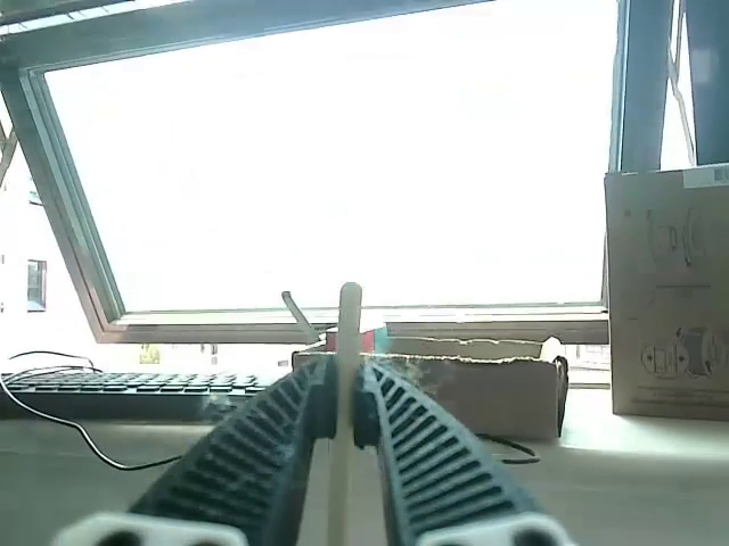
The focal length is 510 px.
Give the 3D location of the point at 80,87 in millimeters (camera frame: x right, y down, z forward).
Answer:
(-403, -253, 697)

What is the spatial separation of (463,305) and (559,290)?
0.450ft

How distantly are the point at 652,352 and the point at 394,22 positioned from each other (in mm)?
465

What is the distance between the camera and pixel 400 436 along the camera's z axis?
0.326 feet

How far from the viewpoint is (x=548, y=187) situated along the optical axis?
2.204 feet

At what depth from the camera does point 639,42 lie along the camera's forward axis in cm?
56.1

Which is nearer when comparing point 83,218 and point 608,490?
point 608,490

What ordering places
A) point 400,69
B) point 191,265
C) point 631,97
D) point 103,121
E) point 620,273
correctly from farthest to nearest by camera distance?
point 191,265
point 103,121
point 400,69
point 631,97
point 620,273

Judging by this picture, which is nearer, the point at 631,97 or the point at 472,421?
the point at 472,421

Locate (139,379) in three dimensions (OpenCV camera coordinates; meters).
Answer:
(-0.214, 0.095, 0.463)

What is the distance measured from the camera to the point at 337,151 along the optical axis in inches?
27.45

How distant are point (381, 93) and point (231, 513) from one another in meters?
0.635

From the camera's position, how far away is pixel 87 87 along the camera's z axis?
696 millimetres

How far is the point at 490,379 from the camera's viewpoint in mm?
324

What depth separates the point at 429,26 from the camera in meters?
0.610

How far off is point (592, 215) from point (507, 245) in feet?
0.376

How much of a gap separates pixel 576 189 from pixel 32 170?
734mm

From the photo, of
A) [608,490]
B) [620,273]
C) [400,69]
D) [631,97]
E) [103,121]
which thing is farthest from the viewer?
[103,121]

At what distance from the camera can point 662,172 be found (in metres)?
0.369

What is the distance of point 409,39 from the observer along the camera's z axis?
61.9cm

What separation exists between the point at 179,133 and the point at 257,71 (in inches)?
5.82

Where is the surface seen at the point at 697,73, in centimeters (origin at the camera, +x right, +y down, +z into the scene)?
(28.7, -18.0, 46.1)
